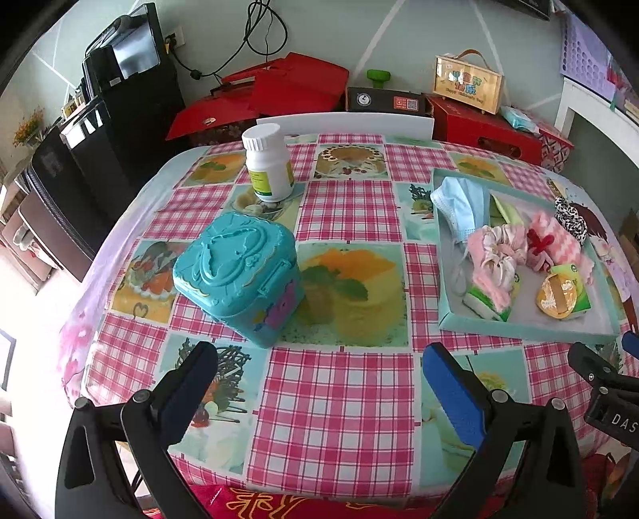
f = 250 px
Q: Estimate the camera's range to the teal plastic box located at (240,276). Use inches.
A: 5.8
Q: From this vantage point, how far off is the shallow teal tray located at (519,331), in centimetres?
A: 16.7
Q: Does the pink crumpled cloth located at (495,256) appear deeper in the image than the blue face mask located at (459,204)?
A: nope
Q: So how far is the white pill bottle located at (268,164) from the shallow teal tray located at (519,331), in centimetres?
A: 32.9
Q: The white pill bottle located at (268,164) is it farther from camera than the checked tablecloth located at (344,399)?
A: yep
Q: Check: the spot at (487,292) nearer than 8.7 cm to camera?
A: nope
